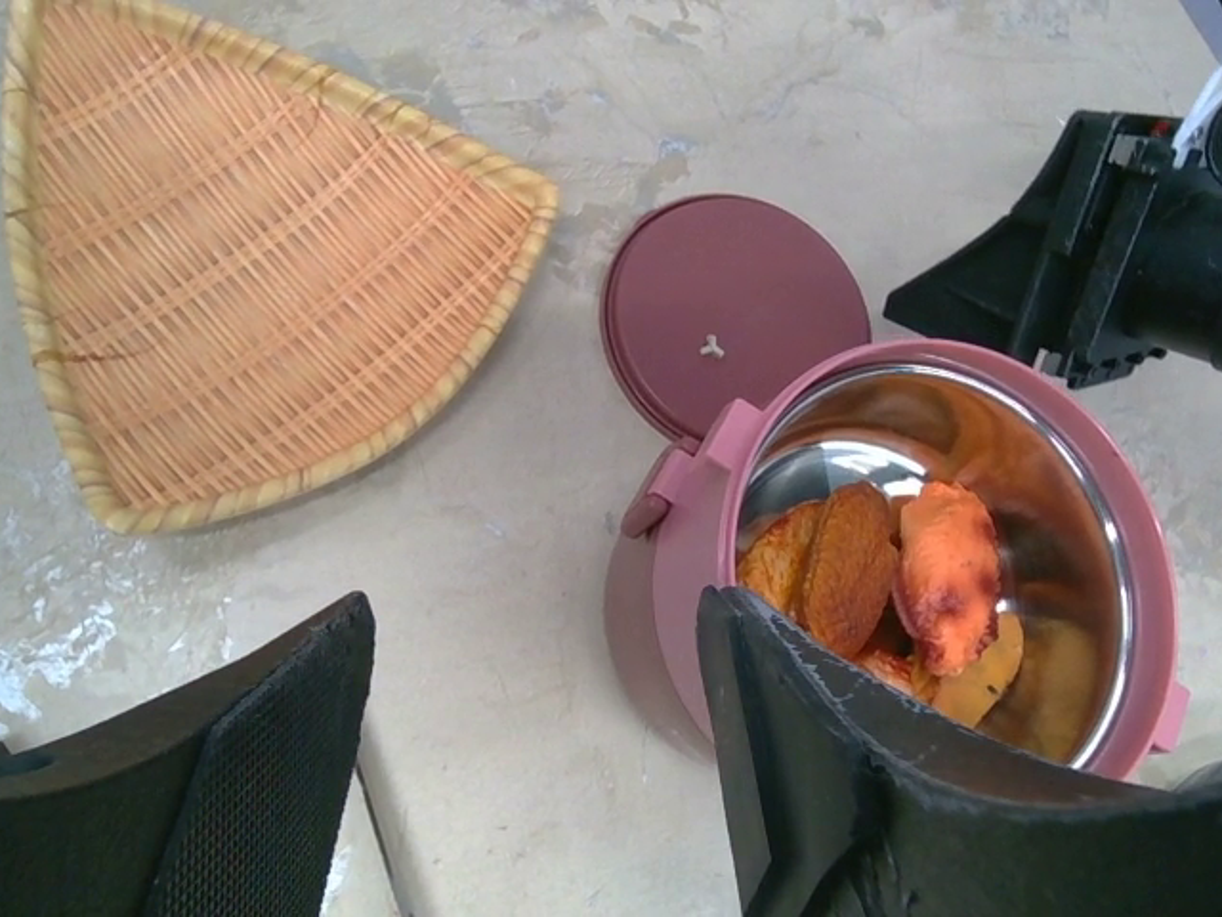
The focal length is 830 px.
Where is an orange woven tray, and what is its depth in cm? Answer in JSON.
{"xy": [275, 239], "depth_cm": 37.0}
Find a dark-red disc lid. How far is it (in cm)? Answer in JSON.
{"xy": [732, 306], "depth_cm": 41.1}
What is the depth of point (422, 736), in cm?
34.3
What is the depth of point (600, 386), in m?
0.398
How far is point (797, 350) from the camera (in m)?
0.413
